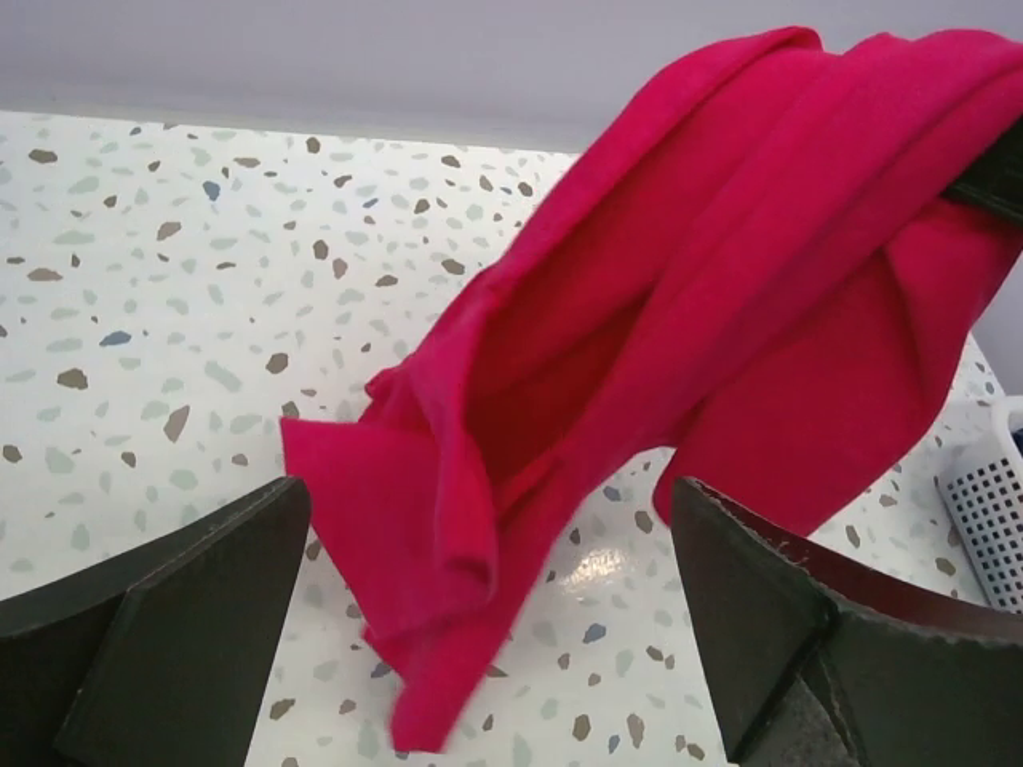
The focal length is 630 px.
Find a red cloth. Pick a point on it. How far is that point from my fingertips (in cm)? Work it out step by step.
Where the fingertips would meet: pixel (487, 491), depth ≈ 14.8 cm
Red cloth: pixel (747, 288), depth ≈ 21.0 cm
Forward = object depth - fingertip depth = 21.0 - 14.8 = 6.2 cm
Right of the fingertips ≈ 8.4 cm
Down from the fingertips ≈ -5.8 cm
Straight-line distance = √(forward² + right² + down²) = √(6.2² + 8.4² + (-5.8)²) = 11.9 cm
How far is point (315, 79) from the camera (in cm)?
56.3
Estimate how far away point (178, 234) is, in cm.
48.7
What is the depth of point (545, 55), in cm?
58.9
